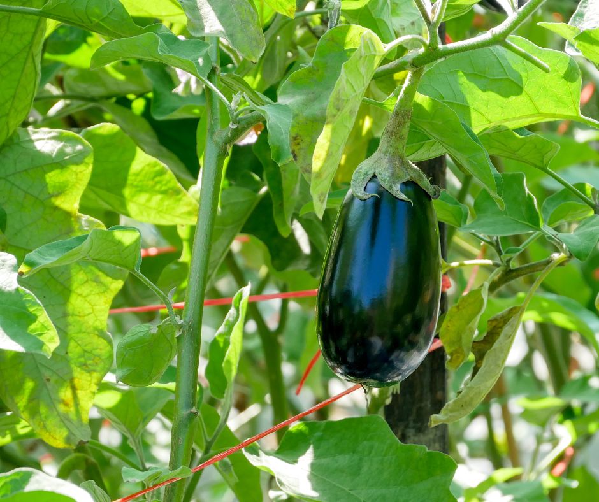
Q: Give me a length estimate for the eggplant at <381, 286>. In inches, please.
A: Around 6.3 in.
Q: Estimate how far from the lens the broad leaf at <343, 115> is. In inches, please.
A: Around 32.2 in.
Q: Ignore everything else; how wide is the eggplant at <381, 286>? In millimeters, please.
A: Around 93 mm.
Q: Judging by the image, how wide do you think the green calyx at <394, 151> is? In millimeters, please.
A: Around 59 mm.
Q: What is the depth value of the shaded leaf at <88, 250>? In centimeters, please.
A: Around 96.4 cm.
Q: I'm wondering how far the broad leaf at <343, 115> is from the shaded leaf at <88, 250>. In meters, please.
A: Around 0.259 m.
